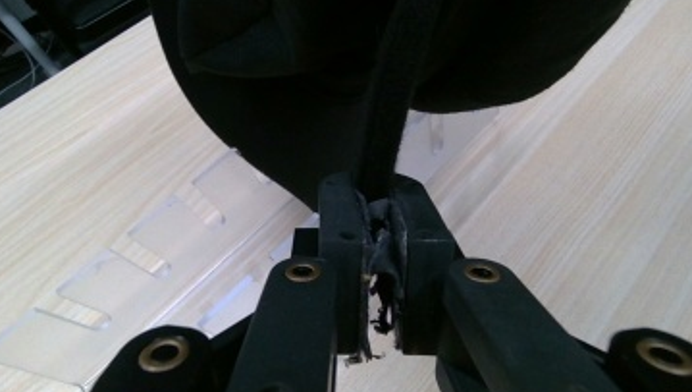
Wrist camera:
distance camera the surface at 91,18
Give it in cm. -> 101.3cm
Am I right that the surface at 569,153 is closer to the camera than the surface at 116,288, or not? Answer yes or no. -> no
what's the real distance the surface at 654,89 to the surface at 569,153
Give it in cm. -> 8.3cm
